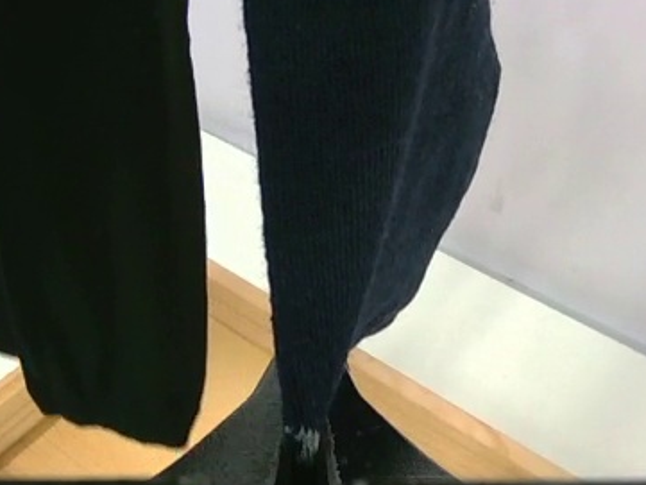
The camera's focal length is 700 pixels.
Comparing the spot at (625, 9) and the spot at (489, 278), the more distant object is the spot at (489, 278).
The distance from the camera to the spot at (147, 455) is 0.468 meters.
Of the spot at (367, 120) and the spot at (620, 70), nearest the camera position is the spot at (367, 120).
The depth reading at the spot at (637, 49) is 0.481 meters.
